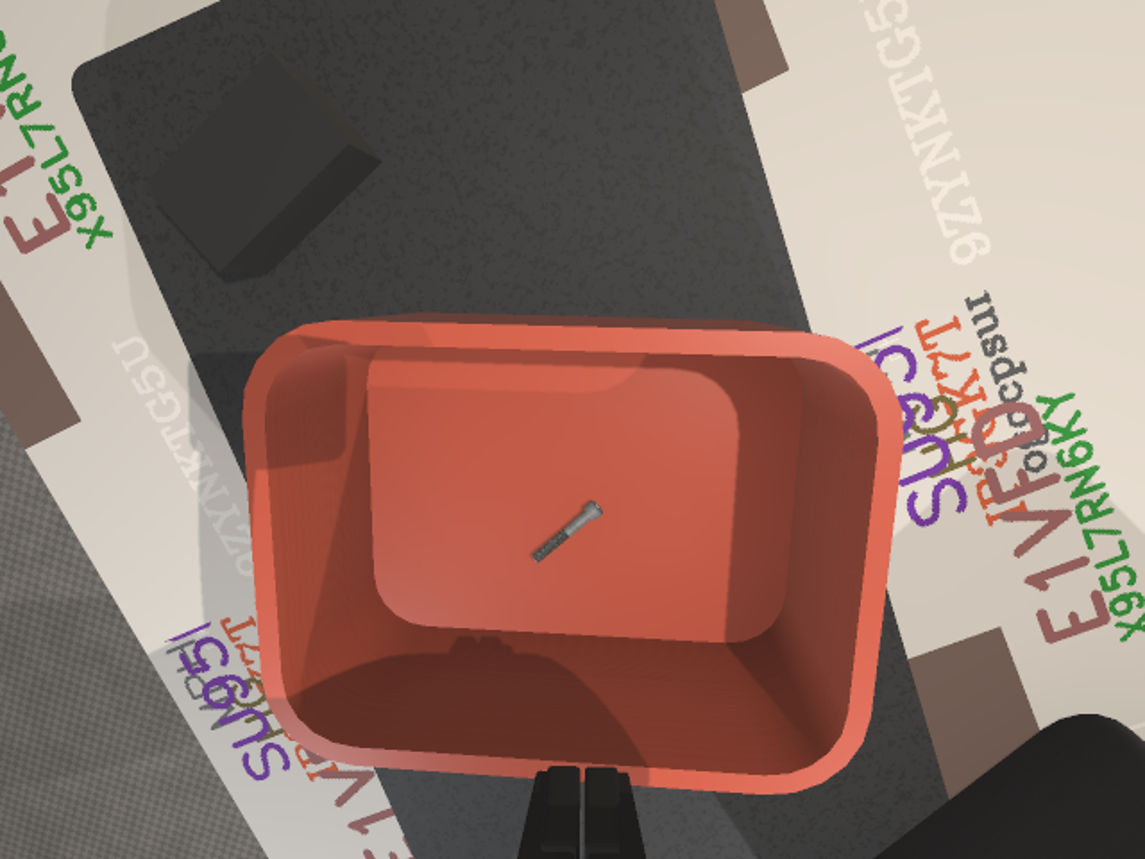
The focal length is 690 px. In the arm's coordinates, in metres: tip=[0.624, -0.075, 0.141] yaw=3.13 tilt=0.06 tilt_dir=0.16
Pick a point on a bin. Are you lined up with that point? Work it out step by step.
Bin: at (630, 611)
Spot straight below the gripper: (600, 575)
Gap right in the picture ≈ 0.011 m
Gap up in the picture ≈ -0.014 m
Picture right, in the arm's axes = (cos(yaw), sin(yaw)) = (cos(3.13), sin(3.13)) = (-1.000, 0.012)
Picture up, in the arm's axes = (-sin(yaw), cos(yaw)) = (-0.012, -1.000)
Move = gap right · picture right + gap up · picture up = 0.011 · (-1.000, 0.012) + (-0.014) · (-0.012, -1.000) = (-0.011, 0.014) m
Goal = tip + move = (0.624, -0.075) + (-0.011, 0.014) = (0.613, -0.061) m
Length of the move = √((-0.011)² + 0.014²) = 0.018 m
Lined up (within 0.02 m)? 0.018 < 0.02, so yes
